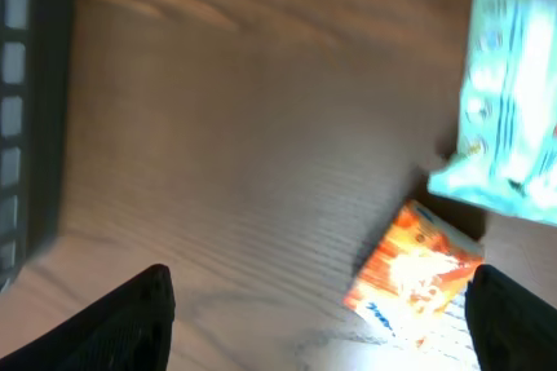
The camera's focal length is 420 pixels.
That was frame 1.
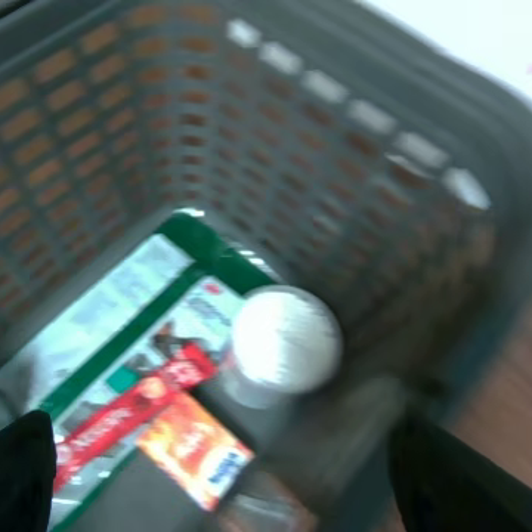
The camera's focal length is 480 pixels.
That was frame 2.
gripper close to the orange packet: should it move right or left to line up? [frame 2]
Left.
